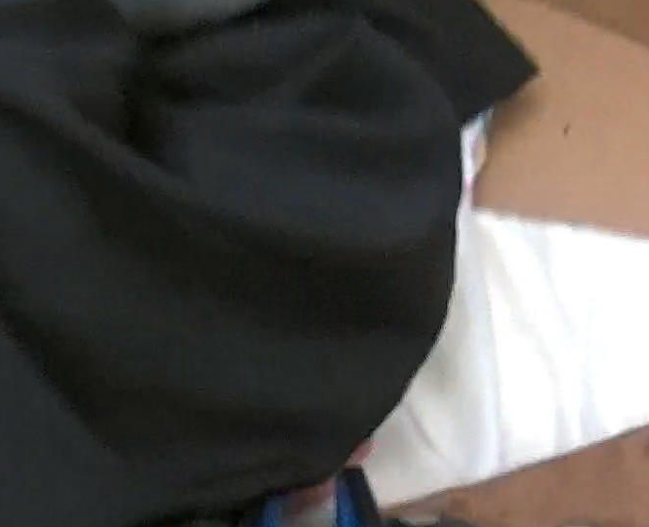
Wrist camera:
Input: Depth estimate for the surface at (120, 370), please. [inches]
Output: About 5.2 inches
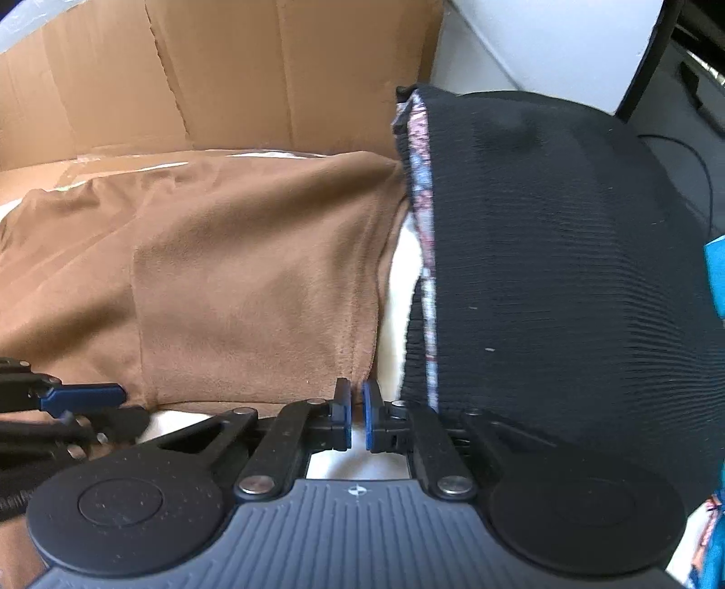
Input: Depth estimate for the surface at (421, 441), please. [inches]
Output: About 3.0 inches
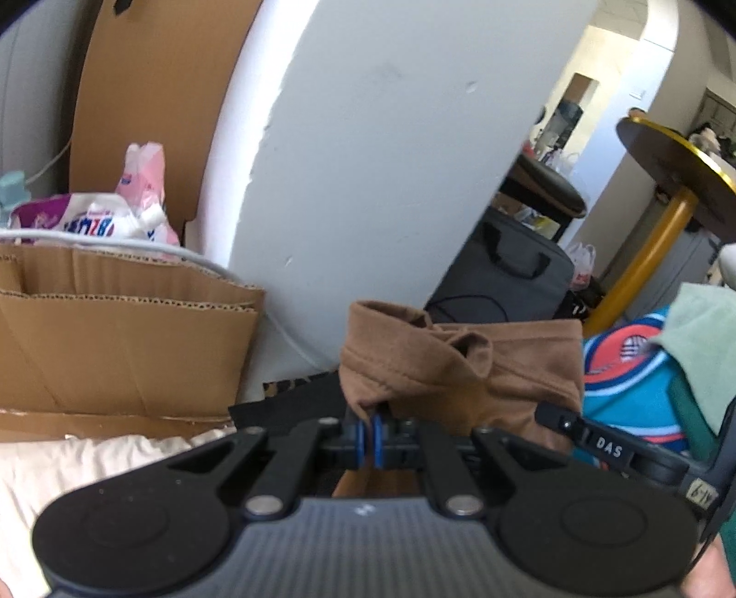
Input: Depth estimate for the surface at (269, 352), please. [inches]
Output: About 13.3 inches
